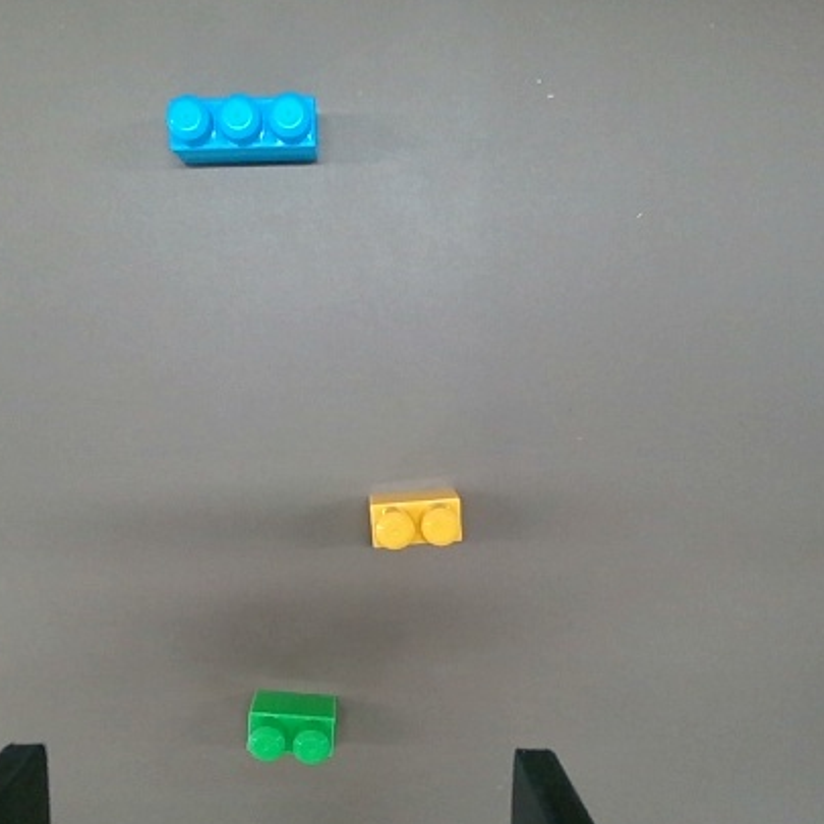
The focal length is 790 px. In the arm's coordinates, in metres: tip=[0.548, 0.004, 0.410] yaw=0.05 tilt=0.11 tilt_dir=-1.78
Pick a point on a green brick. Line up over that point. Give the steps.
Green brick: at (289, 729)
Spot straight below the gripper: (335, 445)
Offset right in the picture: about -0.035 m
Offset up in the picture: about -0.199 m
Picture right, in the arm's axes = (cos(yaw), sin(yaw)) = (cos(0.05), sin(0.05)) = (0.999, 0.050)
Picture up, in the arm's axes = (-sin(yaw), cos(yaw)) = (-0.050, 0.999)
Move = offset right * picture right + offset up * picture up = -0.035 * (0.999, 0.050) + (-0.199) * (-0.050, 0.999) = (-0.025, -0.201) m
New position = tip + move = (0.548, 0.004) + (-0.025, -0.201) = (0.523, -0.197) m
Distance to move = sqrt((-0.025)^2 + (-0.201)^2) = 0.203 m
Lined up already (within 0.02 m)? 0.203 >= 0.02, so no
